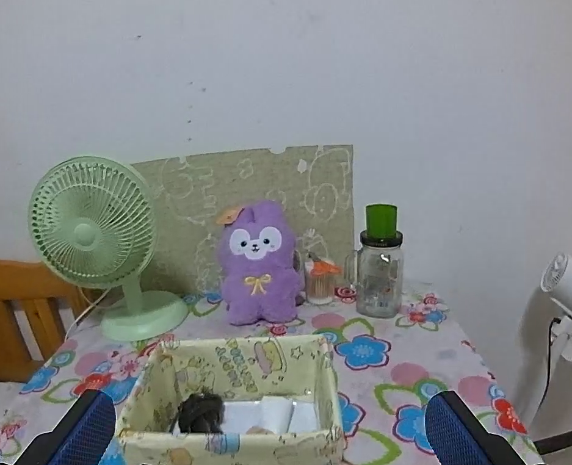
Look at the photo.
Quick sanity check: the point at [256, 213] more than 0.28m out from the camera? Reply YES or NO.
YES
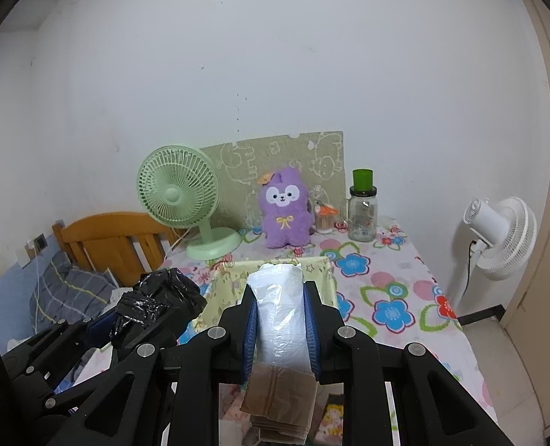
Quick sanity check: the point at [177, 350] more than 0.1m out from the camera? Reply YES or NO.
NO
